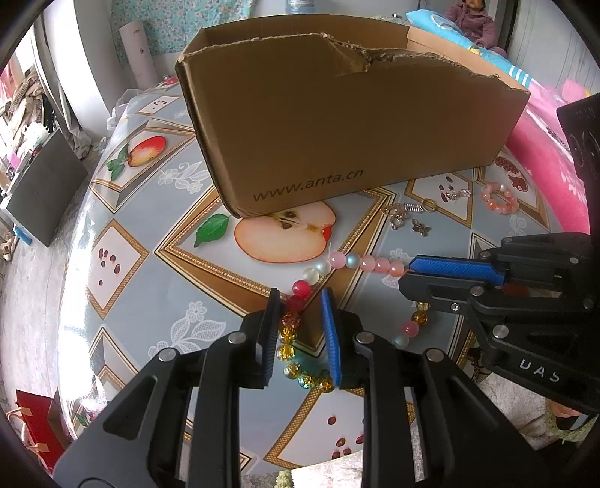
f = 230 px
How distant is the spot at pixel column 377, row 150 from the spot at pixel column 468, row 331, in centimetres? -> 13.2
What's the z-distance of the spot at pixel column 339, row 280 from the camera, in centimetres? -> 13.4
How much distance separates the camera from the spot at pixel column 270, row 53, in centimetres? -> 6.7
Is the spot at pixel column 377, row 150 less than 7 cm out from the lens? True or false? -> False
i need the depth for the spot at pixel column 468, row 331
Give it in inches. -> 4.4
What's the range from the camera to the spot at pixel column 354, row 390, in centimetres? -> 10.1
